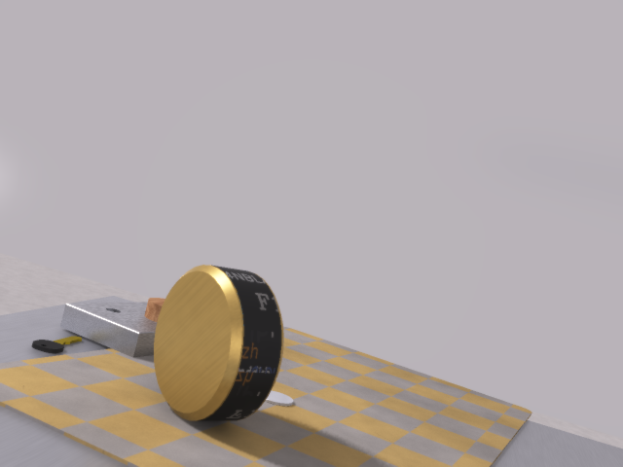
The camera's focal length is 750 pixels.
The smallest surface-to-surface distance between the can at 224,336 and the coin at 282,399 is 5 cm.
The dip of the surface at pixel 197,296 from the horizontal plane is 90°.
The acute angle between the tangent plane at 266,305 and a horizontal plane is 45°.
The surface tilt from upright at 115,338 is 0°.
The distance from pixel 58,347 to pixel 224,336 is 15 cm.
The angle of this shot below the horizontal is 3°.
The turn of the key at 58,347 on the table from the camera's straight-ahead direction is 12°.
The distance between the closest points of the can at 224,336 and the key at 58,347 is 8 cm.
